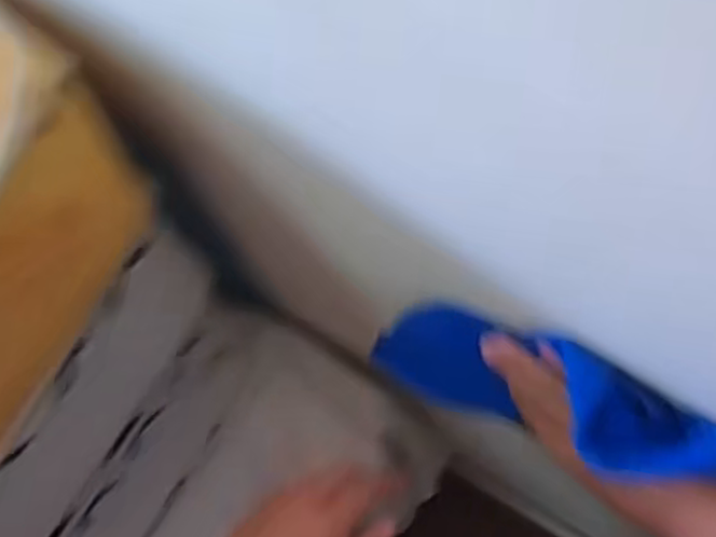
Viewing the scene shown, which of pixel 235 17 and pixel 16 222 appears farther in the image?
pixel 235 17

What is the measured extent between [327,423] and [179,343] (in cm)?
29.8

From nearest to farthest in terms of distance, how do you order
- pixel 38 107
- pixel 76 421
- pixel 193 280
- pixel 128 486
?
pixel 38 107
pixel 76 421
pixel 193 280
pixel 128 486

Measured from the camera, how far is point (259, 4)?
1.153 meters

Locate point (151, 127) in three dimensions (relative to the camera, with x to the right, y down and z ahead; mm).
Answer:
(-158, -108, 609)

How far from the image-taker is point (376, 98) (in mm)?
1270

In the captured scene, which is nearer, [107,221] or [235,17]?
[107,221]

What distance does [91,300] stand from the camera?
63.1 centimetres

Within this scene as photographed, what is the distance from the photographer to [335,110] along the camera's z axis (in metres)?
1.261

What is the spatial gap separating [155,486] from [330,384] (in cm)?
25.9

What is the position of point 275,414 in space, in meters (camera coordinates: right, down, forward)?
(-0.111, 0.197, 1.062)

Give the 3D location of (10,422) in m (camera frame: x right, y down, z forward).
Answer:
(-0.264, 0.117, 0.609)

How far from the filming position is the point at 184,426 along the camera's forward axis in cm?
103.3

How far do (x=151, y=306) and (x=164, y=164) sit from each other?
0.492 feet

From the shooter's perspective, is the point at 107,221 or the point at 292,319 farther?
the point at 292,319

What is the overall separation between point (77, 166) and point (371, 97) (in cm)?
78.0

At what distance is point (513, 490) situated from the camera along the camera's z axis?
4.244 ft

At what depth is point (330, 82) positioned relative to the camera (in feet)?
4.083

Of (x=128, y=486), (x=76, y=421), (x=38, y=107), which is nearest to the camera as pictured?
(x=38, y=107)

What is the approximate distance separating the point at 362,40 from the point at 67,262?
0.774 m

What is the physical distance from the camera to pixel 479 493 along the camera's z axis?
52.52 inches

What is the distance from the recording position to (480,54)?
125.8cm

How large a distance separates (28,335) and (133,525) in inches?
20.33
